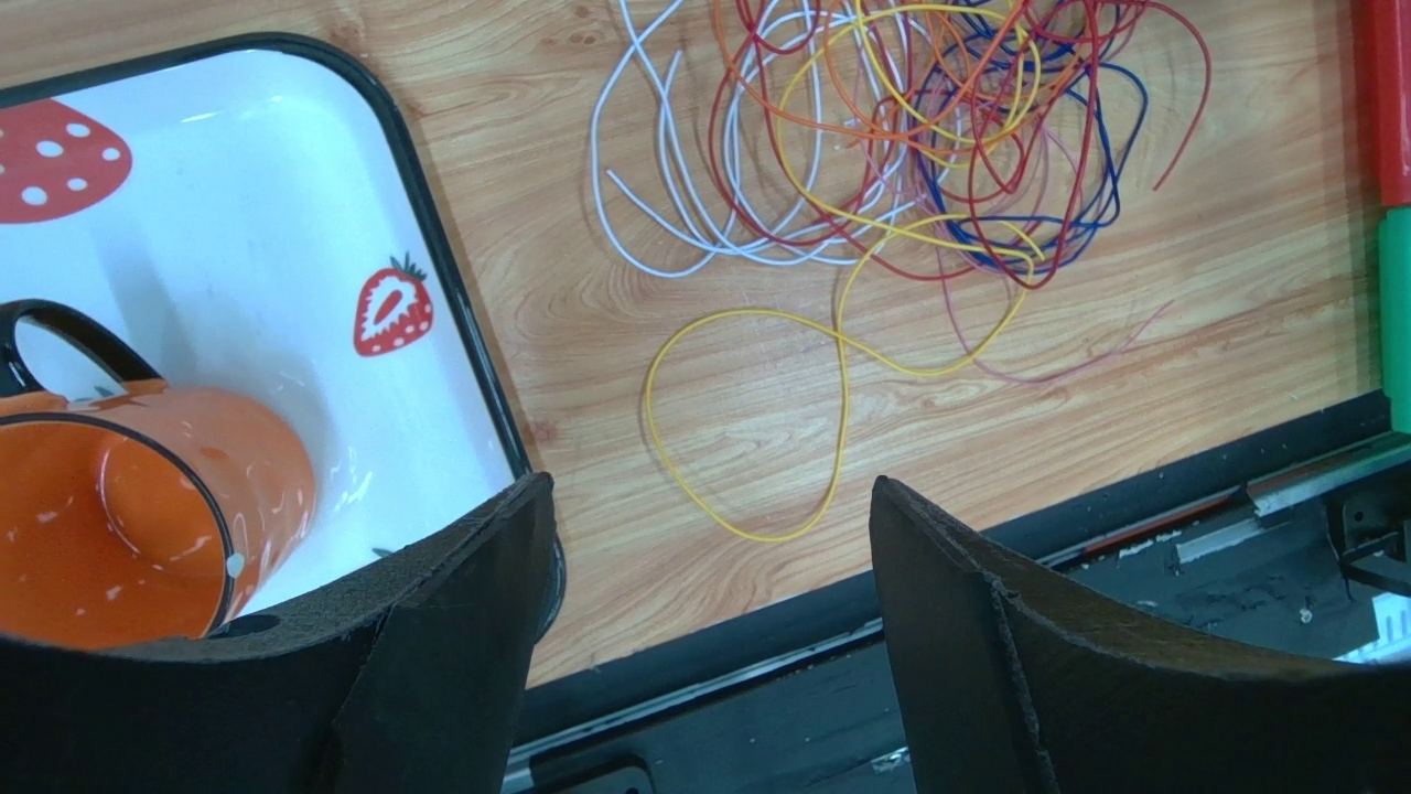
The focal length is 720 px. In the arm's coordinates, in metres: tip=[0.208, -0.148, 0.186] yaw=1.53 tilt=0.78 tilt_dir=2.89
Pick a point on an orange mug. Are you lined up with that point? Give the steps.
Orange mug: pixel (150, 495)
Going straight down, the gripper lands at: (636, 399)
Gap right in the picture ≈ -0.193 m
Gap up in the picture ≈ -0.034 m
Picture right, in the arm's axes = (cos(yaw), sin(yaw)) = (cos(1.53), sin(1.53)) = (0.041, 0.999)
Picture up, in the arm's axes = (-sin(yaw), cos(yaw)) = (-0.999, 0.041)
Move = gap right × picture right + gap up × picture up = -0.193 × (0.041, 0.999) + (-0.034) × (-0.999, 0.041) = (0.026, -0.194) m
Goal = tip + move = (0.208, -0.148) + (0.026, -0.194) = (0.234, -0.342) m
Distance to move = √(0.026² + (-0.194)²) = 0.196 m
Lined up (within 0.02 m)? 0.196 ≥ 0.02, so no
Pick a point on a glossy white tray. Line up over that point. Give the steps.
Glossy white tray: pixel (249, 249)
Going straight down, the gripper lands at: (636, 399)
Gap right in the picture ≈ -0.154 m
Gap up in the picture ≈ 0.063 m
Picture right, in the arm's axes = (cos(yaw), sin(yaw)) = (cos(1.53), sin(1.53)) = (0.041, 0.999)
Picture up, in the arm's axes = (-sin(yaw), cos(yaw)) = (-0.999, 0.041)
Move = gap right × picture right + gap up × picture up = -0.154 × (0.041, 0.999) + 0.063 × (-0.999, 0.041) = (-0.069, -0.151) m
Goal = tip + move = (0.208, -0.148) + (-0.069, -0.151) = (0.139, -0.299) m
Distance to move = √((-0.069)² + (-0.151)²) = 0.166 m
Lined up already (within 0.02 m)? 0.166 ≥ 0.02, so no
